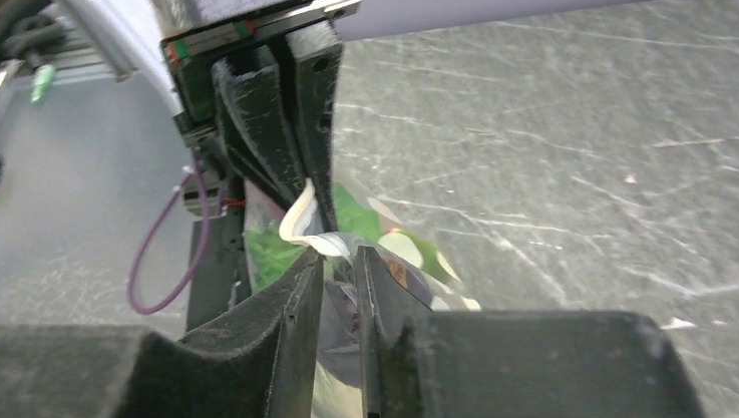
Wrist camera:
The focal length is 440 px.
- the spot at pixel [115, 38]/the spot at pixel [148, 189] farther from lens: The spot at pixel [148, 189]
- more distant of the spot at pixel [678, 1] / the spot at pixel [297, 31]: The spot at pixel [678, 1]
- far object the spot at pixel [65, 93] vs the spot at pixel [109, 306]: The spot at pixel [65, 93]
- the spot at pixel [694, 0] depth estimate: 0.686 m
